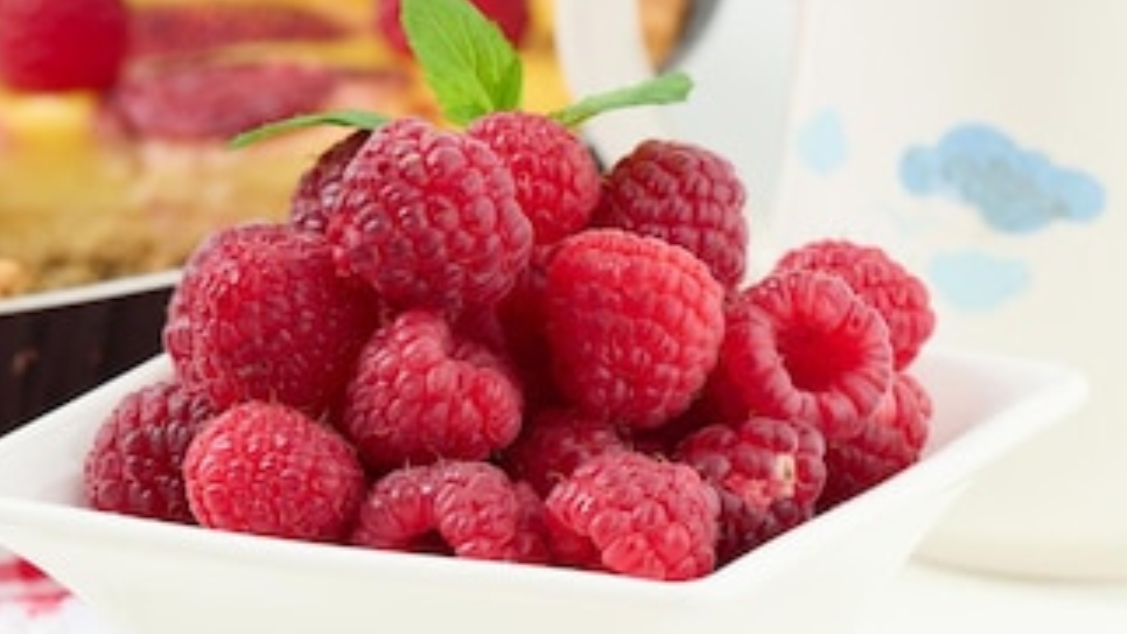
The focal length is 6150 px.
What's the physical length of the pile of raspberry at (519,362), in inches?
3.3 in
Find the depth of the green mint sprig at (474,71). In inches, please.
25.8 in
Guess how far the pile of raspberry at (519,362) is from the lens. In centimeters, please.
63.3 cm
